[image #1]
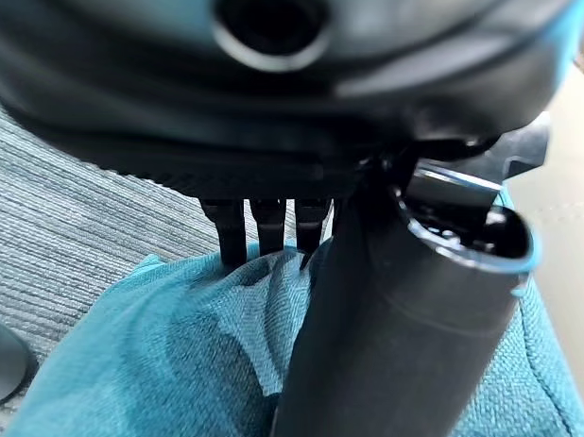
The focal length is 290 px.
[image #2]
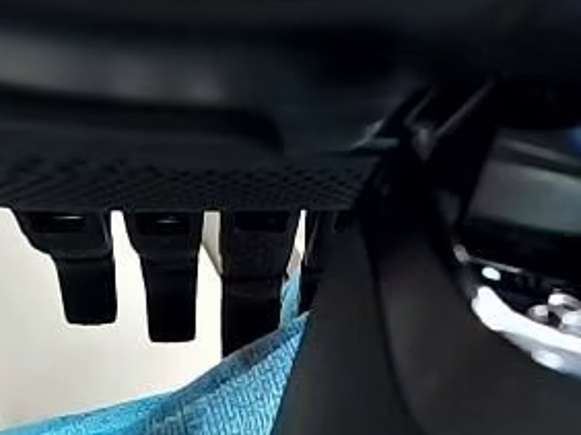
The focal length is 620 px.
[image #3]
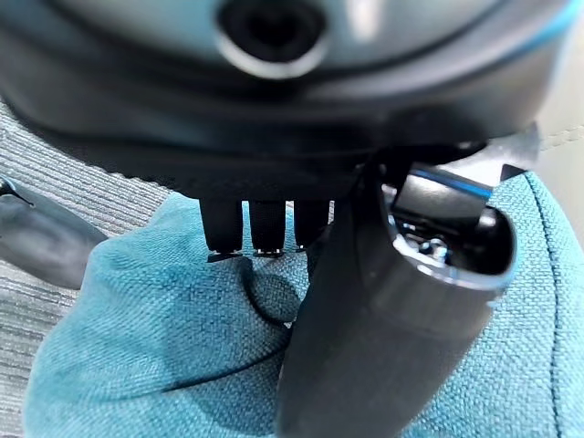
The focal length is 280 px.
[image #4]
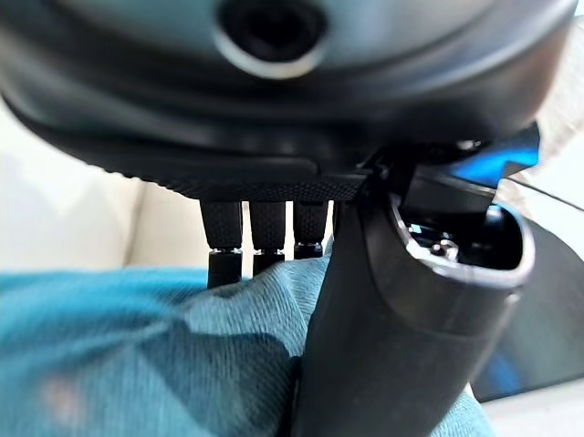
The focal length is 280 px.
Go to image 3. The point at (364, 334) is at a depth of 6.1 cm.
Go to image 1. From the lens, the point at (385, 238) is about 5.4 cm away.
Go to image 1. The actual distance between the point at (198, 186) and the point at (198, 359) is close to 4.9 cm.
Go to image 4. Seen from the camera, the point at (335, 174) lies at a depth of 6.6 cm.
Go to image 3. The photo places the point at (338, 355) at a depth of 6.7 cm.
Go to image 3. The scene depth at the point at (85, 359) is 8.7 cm.
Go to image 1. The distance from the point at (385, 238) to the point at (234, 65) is 3.9 cm.
